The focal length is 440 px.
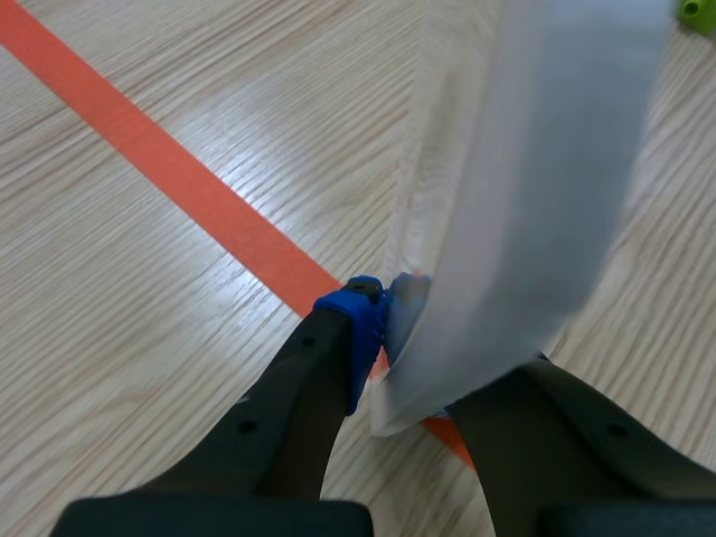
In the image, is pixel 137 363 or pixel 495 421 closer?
pixel 495 421

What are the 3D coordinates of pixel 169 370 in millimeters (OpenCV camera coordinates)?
(-66, 32, 150)

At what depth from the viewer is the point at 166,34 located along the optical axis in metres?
0.207

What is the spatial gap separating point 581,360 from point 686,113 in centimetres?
15.6

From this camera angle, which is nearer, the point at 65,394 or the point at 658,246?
the point at 65,394

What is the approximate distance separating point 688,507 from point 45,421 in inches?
6.61

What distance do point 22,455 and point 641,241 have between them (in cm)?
24.8

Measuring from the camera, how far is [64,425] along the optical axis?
0.140 meters

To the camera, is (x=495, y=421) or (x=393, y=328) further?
(x=393, y=328)

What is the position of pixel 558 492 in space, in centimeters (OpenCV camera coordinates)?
(4.0, 4.3, 8.8)

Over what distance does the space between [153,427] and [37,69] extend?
6.55 inches

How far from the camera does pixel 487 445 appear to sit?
4.83 inches

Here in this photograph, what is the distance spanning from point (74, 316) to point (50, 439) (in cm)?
4.1

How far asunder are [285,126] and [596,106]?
0.507 feet

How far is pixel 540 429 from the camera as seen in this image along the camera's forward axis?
0.317ft

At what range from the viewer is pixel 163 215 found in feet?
0.564

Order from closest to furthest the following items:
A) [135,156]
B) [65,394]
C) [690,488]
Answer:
[690,488]
[65,394]
[135,156]

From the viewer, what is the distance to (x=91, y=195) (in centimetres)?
17.2

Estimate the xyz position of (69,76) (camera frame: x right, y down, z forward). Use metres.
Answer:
(-0.129, -0.089, 0.192)

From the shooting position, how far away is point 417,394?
121mm

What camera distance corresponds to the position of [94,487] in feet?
0.443

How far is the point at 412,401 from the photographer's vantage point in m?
0.126

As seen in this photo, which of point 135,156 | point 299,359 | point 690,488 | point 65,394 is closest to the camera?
point 690,488
